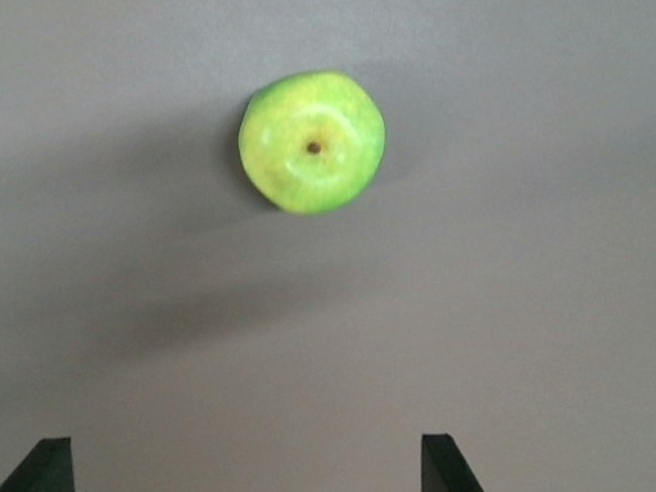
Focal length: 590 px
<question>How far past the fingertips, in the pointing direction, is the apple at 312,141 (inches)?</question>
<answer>Estimated 6.4 in.</answer>
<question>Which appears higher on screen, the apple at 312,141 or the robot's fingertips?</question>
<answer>In the photo, the apple at 312,141 appears higher than the robot's fingertips.</answer>
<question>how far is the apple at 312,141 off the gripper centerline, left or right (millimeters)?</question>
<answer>Estimate: 26 mm right.</answer>
